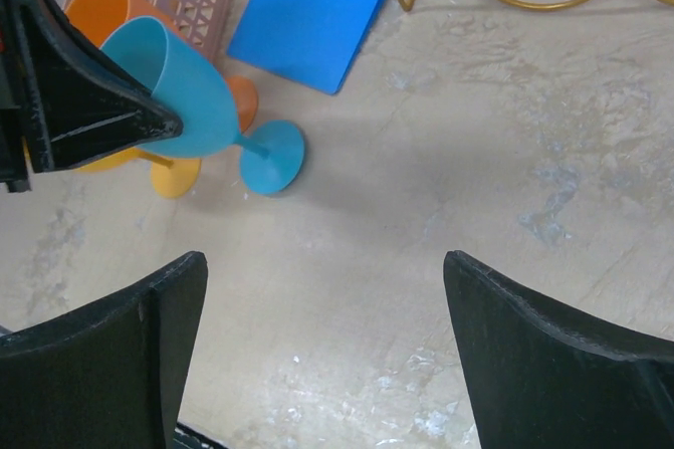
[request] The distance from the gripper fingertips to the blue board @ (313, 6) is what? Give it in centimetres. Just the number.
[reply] 36.6
